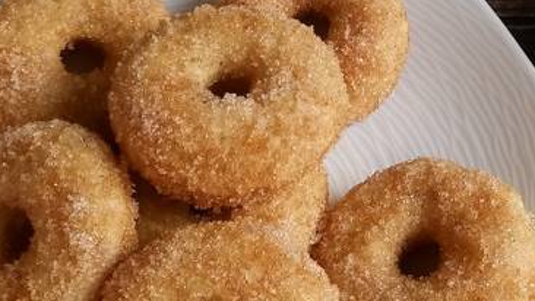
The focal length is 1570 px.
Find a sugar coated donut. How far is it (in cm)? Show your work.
Location: (227, 105)
Opposite edges: (110, 120), (344, 88)
Apparent span = √((344 - 110)² + (120 - 88)²) = 236 px
True span ≈ 7.4 cm
Depth = focal length · true span / apparent span = 1570 · 7.4 / 236 = 49.2 cm
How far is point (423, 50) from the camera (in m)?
0.547
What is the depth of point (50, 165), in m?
0.482
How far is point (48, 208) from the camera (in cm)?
48.0
